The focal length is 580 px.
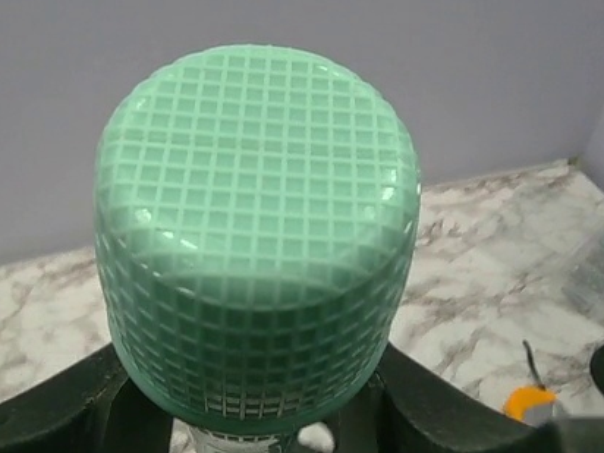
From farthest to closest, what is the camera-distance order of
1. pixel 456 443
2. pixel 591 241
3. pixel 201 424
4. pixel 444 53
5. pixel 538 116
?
pixel 538 116 → pixel 591 241 → pixel 444 53 → pixel 201 424 → pixel 456 443

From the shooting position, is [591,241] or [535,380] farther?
[591,241]

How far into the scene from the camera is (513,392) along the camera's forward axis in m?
0.700

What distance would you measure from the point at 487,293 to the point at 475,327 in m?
0.067

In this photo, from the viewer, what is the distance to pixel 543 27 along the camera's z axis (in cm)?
84.7

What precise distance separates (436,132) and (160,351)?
893mm

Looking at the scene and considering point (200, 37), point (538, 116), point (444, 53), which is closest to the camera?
point (200, 37)

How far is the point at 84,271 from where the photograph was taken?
802mm

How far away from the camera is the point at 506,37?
0.837 meters

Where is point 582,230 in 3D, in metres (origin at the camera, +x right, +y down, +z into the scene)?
(0.447, 0.008, 0.925)

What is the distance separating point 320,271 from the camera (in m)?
0.065

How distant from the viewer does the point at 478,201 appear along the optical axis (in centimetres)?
96.3

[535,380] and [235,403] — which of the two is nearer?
[235,403]

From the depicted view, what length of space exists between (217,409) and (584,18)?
0.949 m

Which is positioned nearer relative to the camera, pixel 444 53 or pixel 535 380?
pixel 535 380

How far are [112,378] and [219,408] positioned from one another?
0.022m

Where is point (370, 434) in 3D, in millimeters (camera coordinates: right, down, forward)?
(11, 34, 92)

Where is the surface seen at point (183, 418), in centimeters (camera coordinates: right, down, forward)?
(-1.8, 3.0, 8.7)

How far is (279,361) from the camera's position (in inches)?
2.82

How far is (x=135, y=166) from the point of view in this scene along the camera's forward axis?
70 millimetres

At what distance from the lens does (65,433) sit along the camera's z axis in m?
0.068

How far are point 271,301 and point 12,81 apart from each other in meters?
0.682
